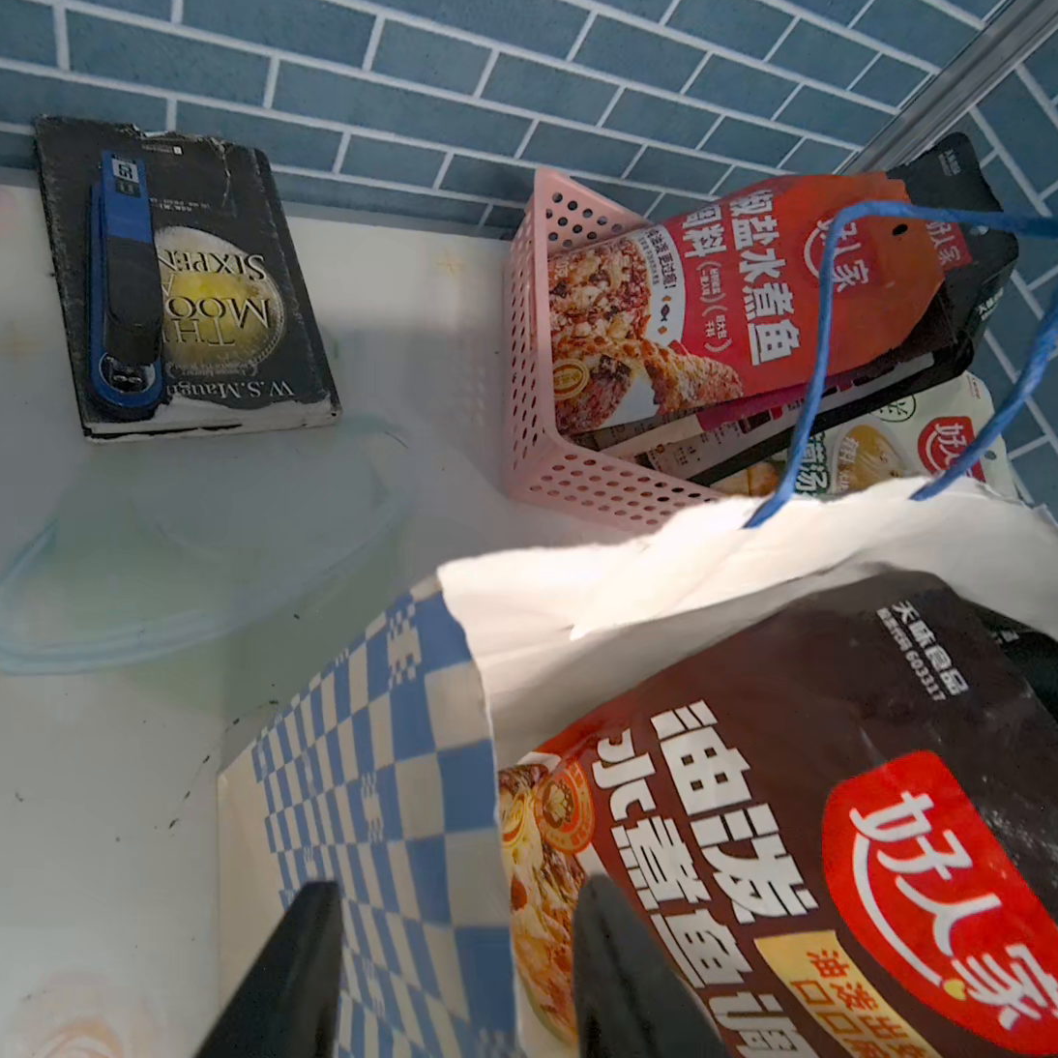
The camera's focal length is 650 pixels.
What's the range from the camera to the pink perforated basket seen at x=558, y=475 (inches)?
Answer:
The pink perforated basket seen at x=558, y=475 sits about 17.9 inches away.
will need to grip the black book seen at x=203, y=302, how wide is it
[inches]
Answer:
Around 5.8 inches across.
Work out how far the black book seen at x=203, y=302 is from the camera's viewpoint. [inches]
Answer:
It's 16.1 inches away.
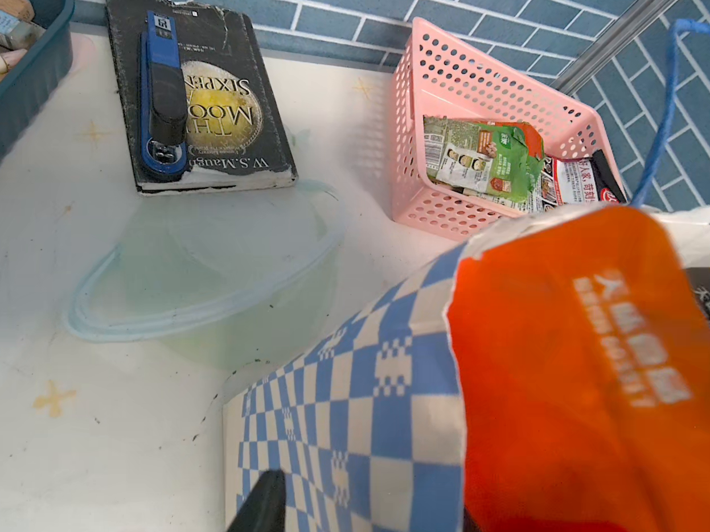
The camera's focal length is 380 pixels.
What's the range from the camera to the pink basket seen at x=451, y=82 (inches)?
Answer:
The pink basket seen at x=451, y=82 sits about 21.9 inches away.
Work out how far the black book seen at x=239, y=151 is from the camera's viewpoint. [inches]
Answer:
It's 14.7 inches away.
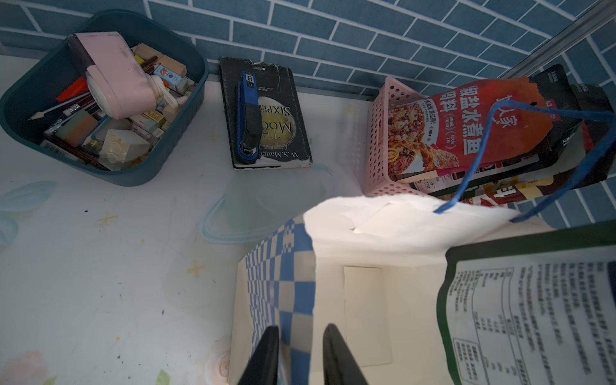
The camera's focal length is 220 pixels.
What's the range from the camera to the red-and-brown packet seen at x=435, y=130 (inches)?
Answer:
The red-and-brown packet seen at x=435, y=130 sits about 16.5 inches away.
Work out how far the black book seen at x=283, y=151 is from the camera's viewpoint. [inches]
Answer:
It's 15.9 inches away.
